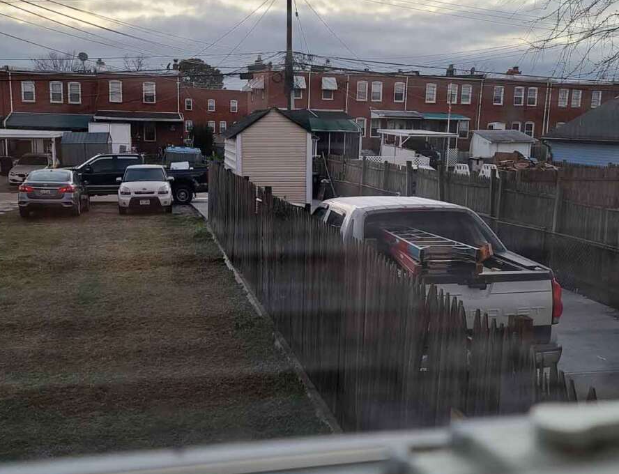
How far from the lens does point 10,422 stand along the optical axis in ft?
17.8

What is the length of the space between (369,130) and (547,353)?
4093 centimetres

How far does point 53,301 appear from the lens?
963cm

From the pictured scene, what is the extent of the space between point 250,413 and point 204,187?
65.3ft

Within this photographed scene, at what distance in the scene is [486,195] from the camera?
1360cm

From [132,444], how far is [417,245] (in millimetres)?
2827

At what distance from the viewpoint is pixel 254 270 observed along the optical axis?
10.1 metres

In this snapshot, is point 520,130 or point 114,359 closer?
point 114,359

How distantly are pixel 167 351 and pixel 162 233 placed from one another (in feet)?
31.9

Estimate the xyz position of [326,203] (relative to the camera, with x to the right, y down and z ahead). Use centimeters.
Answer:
(20, -40, 846)

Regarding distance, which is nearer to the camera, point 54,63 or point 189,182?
point 189,182

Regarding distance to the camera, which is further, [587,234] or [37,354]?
[587,234]

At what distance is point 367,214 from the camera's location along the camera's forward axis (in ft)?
23.8

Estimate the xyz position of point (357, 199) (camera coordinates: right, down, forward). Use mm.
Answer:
(553, -434, 8132)

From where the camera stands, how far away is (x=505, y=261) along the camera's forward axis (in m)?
6.45

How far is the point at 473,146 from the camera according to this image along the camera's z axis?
139 feet

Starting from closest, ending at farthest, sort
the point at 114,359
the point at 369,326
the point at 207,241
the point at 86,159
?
the point at 369,326, the point at 114,359, the point at 207,241, the point at 86,159

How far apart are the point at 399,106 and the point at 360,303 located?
4224cm

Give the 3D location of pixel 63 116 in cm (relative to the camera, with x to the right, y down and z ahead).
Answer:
(-1480, -726, 4306)

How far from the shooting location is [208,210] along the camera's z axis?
59.1 ft

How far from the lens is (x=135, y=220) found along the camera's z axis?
19406 mm

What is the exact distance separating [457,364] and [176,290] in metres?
7.28

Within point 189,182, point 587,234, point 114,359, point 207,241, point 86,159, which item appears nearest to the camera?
point 114,359
